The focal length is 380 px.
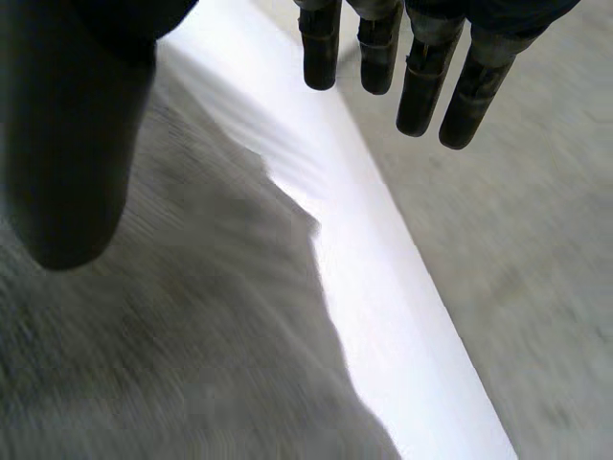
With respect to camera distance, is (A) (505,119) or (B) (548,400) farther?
(A) (505,119)

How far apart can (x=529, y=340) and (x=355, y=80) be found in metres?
0.612

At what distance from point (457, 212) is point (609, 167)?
21.1 centimetres

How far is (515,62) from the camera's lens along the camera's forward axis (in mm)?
628

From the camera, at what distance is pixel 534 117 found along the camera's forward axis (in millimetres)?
592

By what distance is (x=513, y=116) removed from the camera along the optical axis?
61.2 centimetres

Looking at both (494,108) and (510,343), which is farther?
(494,108)

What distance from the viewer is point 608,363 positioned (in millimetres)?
476

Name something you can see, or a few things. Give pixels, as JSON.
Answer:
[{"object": "towel", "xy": [192, 335]}]

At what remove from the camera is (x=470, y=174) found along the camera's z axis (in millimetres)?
636

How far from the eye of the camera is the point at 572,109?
563 millimetres

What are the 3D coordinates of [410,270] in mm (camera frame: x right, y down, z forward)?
(164, 67, 576)

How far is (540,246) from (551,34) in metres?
0.350

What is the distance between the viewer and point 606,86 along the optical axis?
54.2 cm

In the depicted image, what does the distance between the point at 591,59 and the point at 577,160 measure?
0.520ft

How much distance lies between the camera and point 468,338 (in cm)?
58.1

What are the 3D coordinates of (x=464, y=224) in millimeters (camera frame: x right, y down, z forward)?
(267, -4, 625)

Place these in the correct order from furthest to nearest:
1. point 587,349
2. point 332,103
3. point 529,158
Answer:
point 332,103 → point 529,158 → point 587,349
